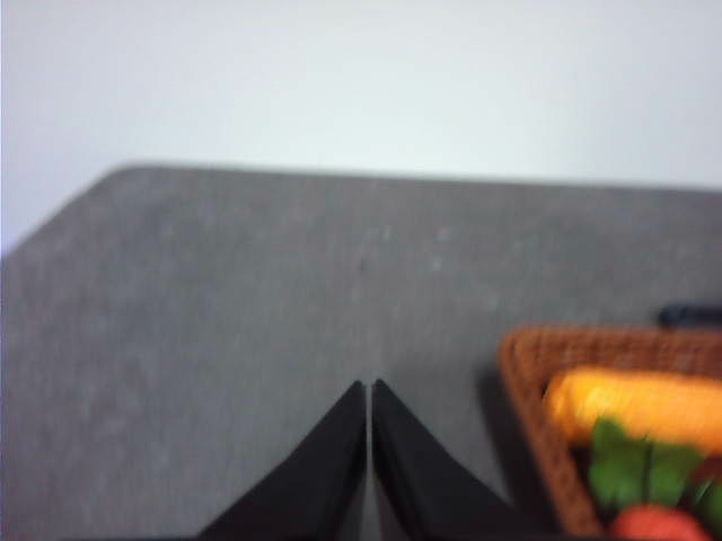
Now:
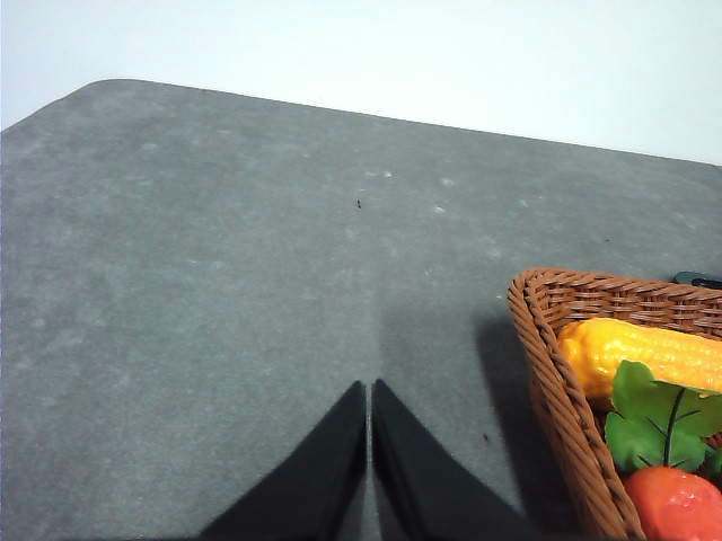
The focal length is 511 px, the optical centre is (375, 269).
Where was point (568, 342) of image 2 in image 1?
[553, 396]
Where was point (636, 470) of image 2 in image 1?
[620, 510]
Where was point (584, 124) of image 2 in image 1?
[570, 164]
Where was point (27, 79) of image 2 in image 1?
[51, 173]
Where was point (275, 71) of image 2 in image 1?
[277, 145]
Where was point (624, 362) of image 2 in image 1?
[600, 410]
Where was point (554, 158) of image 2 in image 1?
[544, 200]
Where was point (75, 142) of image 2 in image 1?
[101, 234]
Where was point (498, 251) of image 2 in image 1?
[494, 301]
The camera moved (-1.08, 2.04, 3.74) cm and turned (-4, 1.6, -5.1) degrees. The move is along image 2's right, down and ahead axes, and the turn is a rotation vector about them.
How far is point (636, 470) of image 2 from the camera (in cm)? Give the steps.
In image 1: (620, 510)
Lens distortion: small
Corrected for the turn = (620, 510) rotated by (4, -1.6, 5.1) degrees = (576, 484)
Shift in x = 576 - 636 = -60 px
Pixels from centre = 576 - 375 = 201 px
Depth = (focal length * move right - pixels from centre * move ahead) / shift = (511 * (-1.08) - 201 * 3.74) / (-60) = (-551.88 - 751.74) / (-60) = -1303.62 / (-60) = 21.7 cm
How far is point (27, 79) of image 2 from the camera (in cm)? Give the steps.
In image 1: (51, 173)
Lens distortion: small
Corrected for the turn = (51, 173) rotated by (4, -1.6, 5.1) degrees = (36, 103)
Shift in y = 103 - 79 = 24 px
Pixels from centre = 103 - 269 = -166 px
Depth = (focal length * move down - pixels from centre * move ahead) / shift = (511 * 2.04 - (-166) * 3.74) / 24 = (1042.44 - (-620.84)) / 24 = 1663.28 / 24 = 69.3 cm
